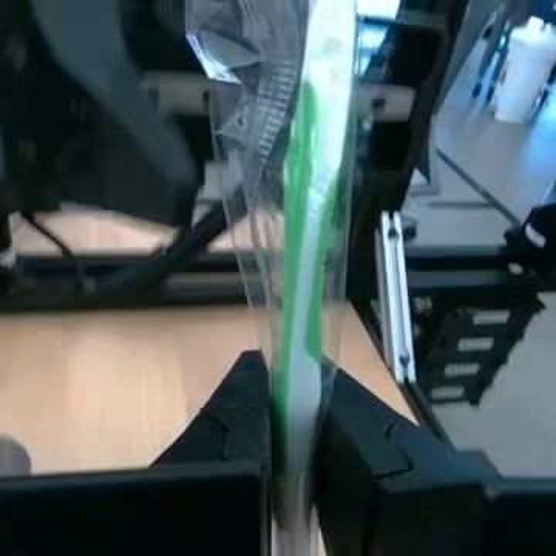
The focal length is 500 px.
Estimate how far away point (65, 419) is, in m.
0.373
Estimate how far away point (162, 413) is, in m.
0.387
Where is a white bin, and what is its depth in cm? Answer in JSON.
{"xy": [535, 44], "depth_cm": 340.4}
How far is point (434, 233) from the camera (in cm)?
233.7
